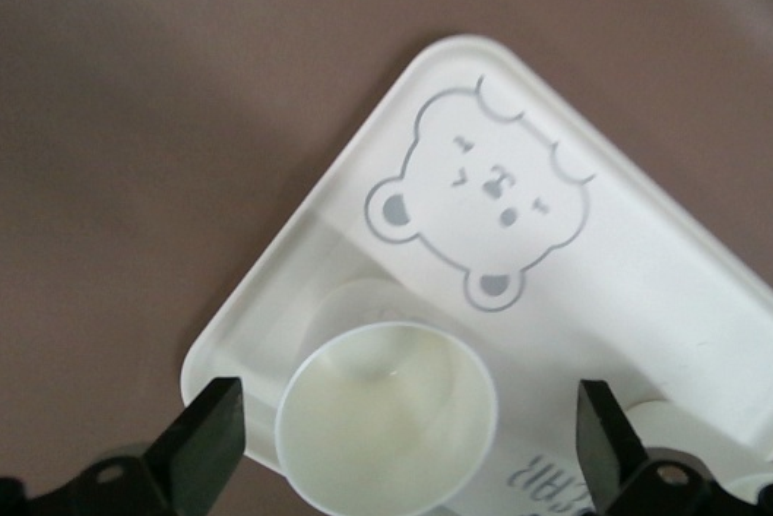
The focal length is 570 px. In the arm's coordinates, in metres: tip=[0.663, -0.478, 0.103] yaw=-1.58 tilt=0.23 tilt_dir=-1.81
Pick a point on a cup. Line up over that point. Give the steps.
Cup: pixel (387, 410)
Going straight down, the gripper lands at: (377, 311)
Error right in the picture ~ 0.002 m
Error up in the picture ~ -0.045 m
Picture right, in the arm's axes = (cos(yaw), sin(yaw)) = (cos(-1.58), sin(-1.58)) = (-0.009, -1.000)
Picture up, in the arm's axes = (-sin(yaw), cos(yaw)) = (1.000, -0.009)
Move = error right * picture right + error up * picture up = 0.002 * (-0.009, -1.000) + (-0.045) * (1.000, -0.009) = (-0.045, -0.002) m
Goal = tip + move = (0.663, -0.478) + (-0.045, -0.002) = (0.618, -0.480) m
Distance to move = sqrt((-0.045)**2 + (-0.002)**2) = 0.045 m
Already lined up (within 0.02 m)? 0.045 >= 0.02, so no
